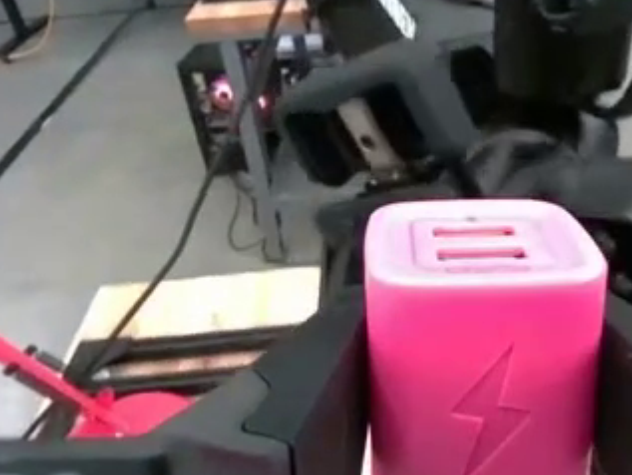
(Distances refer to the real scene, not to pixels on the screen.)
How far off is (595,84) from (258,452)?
0.729 ft

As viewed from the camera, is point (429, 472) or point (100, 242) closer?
point (429, 472)

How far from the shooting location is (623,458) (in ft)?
0.28

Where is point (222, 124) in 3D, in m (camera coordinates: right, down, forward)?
(-0.352, -0.440, 2.582)

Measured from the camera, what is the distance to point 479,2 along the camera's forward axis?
1.173ft

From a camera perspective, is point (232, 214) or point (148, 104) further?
point (148, 104)

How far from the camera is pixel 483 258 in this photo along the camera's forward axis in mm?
86

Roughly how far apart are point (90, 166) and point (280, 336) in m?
2.52

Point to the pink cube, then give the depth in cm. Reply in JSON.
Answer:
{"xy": [481, 352], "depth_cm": 8.2}

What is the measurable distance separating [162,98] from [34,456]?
3.63 metres

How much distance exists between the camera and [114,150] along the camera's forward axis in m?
3.13

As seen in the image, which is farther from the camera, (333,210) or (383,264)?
(333,210)

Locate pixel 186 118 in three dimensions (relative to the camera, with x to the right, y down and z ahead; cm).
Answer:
(-61.6, -58.3, 327.4)

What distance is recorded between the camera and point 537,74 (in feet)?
0.78

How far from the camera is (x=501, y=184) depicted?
0.700ft

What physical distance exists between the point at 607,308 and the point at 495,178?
0.13 meters

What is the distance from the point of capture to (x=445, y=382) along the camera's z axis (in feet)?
0.28

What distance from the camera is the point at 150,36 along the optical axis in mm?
4304
